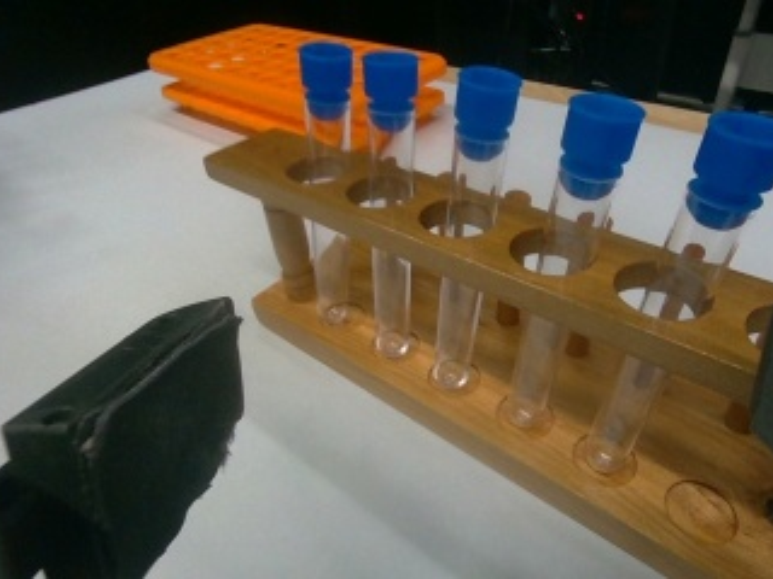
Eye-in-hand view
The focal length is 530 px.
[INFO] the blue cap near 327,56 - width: 1.4 cm.
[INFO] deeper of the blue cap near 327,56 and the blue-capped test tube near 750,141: The blue cap.
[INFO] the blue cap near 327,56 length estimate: 2.2 cm.
